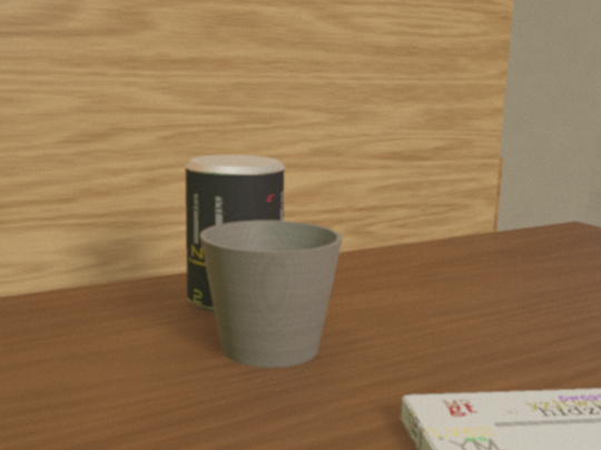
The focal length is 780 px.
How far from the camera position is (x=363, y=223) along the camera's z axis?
971 millimetres

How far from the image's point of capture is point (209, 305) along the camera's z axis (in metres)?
0.58

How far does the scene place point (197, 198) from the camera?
0.57 metres

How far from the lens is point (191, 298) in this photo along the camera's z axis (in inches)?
23.35

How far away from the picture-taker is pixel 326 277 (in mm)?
481

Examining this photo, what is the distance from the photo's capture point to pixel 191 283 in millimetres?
590

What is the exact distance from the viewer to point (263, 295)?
465 millimetres

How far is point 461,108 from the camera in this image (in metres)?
1.02

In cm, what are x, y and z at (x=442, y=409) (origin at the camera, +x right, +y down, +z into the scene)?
(7.3, 9.5, 39.9)

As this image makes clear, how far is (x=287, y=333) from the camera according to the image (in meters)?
0.48

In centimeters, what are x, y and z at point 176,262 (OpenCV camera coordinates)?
(-13.4, 4.1, 84.7)

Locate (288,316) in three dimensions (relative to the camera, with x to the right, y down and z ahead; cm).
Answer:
(-0.7, 5.5, 47.3)
